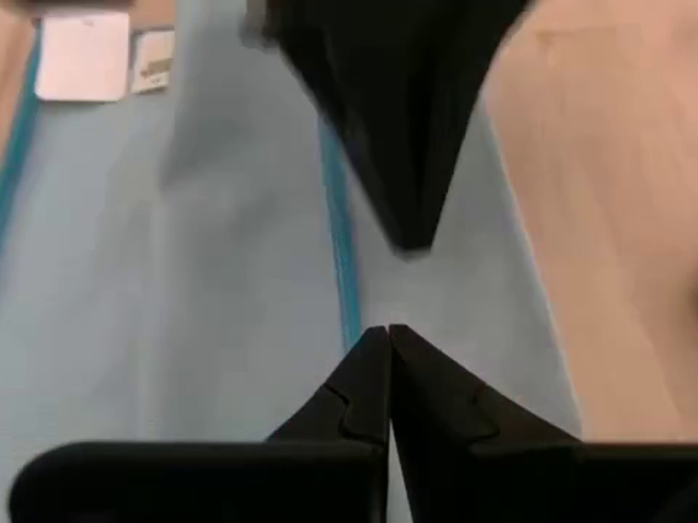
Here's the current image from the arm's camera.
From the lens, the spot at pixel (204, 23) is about 0.22 meters away.
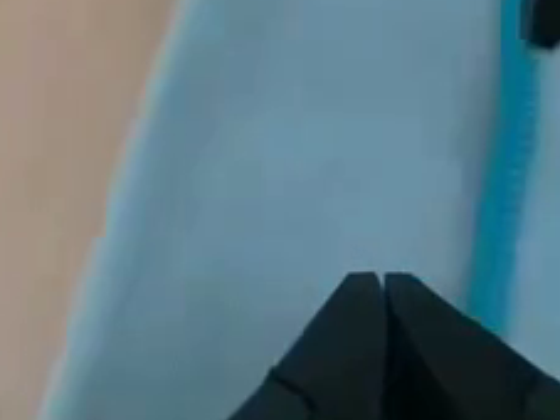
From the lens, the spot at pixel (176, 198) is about 0.13 meters away.
